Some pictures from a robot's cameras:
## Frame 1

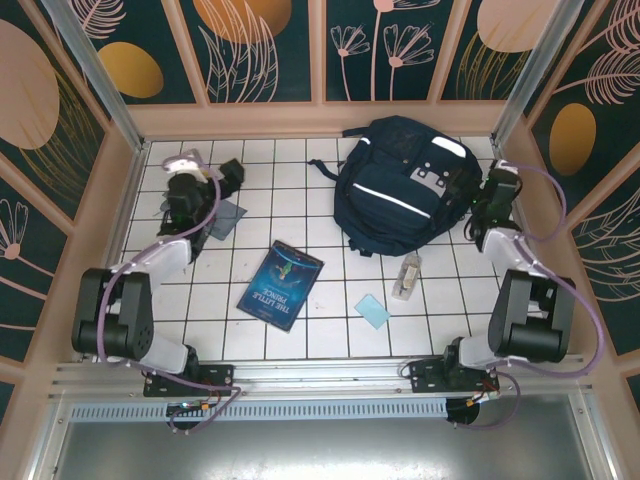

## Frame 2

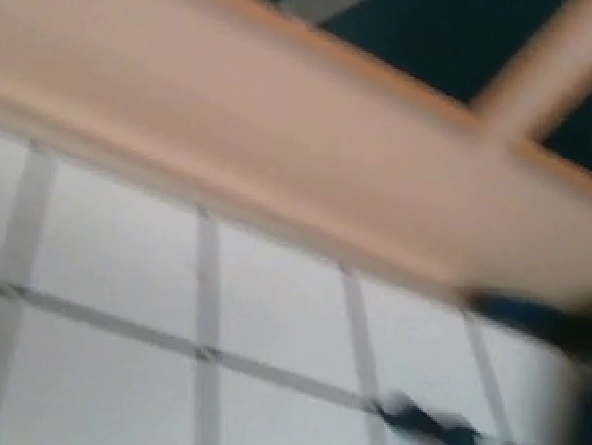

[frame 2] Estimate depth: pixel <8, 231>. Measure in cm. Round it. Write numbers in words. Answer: Thirty-six centimetres
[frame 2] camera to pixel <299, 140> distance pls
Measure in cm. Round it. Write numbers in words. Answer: Forty-six centimetres
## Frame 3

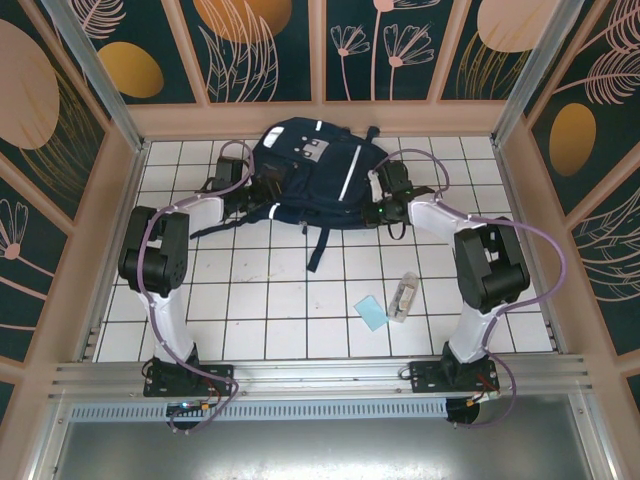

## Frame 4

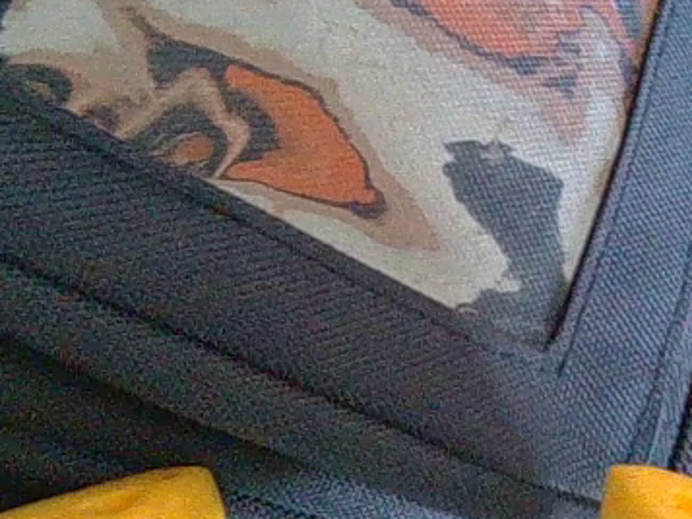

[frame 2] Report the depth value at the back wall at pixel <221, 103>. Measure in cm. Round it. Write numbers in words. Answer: Forty-four centimetres
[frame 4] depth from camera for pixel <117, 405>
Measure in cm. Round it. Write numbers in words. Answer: Nine centimetres
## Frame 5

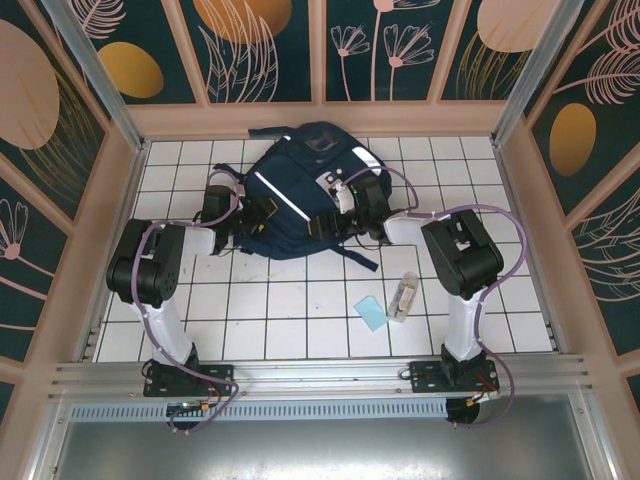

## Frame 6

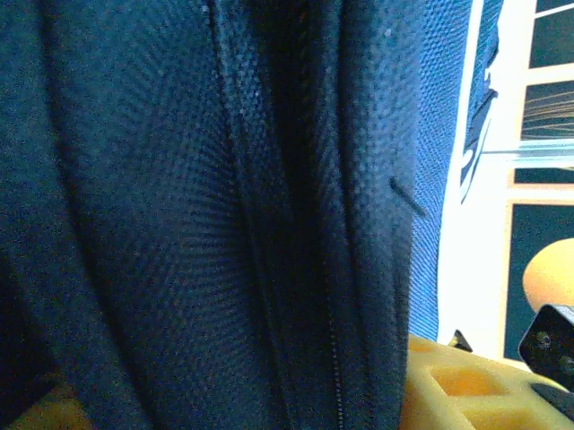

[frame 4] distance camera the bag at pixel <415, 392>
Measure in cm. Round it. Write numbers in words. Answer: Ten centimetres
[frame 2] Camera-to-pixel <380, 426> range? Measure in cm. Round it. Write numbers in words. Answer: Forty-two centimetres
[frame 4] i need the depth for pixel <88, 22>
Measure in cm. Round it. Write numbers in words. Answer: Nine centimetres
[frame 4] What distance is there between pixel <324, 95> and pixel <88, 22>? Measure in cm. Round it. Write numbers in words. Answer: Three centimetres
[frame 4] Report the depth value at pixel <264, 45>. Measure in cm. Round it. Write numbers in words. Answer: Ten centimetres
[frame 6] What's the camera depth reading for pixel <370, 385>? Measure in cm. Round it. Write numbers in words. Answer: Six centimetres
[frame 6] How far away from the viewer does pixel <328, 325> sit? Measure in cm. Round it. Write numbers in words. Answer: Six centimetres
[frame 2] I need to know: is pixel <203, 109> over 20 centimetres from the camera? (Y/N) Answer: Y
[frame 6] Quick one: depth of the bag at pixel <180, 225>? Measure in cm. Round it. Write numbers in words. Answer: Five centimetres
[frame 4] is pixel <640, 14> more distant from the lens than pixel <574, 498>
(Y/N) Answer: Y
